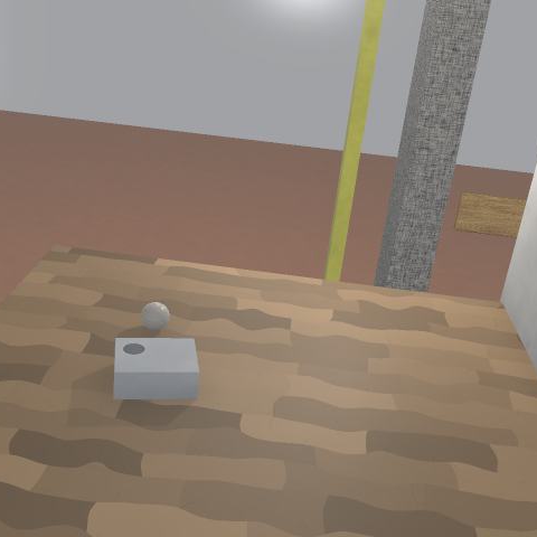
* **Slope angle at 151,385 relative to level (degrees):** 90
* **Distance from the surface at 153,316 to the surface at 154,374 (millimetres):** 156
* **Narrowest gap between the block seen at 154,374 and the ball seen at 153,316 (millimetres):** 72
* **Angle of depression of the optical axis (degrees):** 24
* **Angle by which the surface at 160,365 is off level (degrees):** 0
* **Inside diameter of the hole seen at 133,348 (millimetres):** 27
